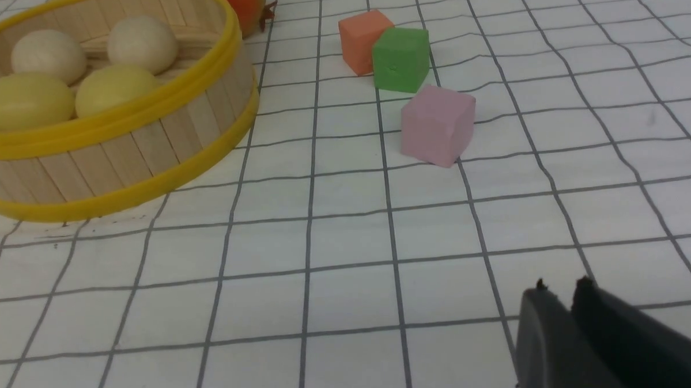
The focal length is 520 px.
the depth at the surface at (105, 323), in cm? 28.0
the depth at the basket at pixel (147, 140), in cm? 32.3
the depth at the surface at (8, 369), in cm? 26.8
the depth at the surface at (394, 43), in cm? 38.7
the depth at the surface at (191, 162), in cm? 35.1
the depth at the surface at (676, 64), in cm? 37.5
